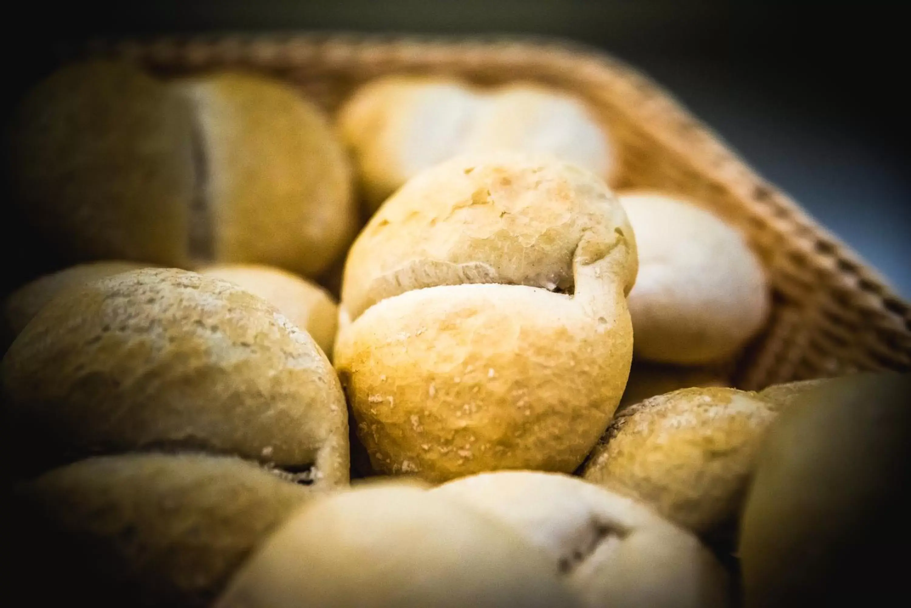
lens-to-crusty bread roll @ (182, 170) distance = 257 millimetres.
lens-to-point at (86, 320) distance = 178 millimetres.
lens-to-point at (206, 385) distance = 175 millimetres.
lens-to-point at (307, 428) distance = 183 millimetres.
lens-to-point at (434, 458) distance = 190 millimetres.
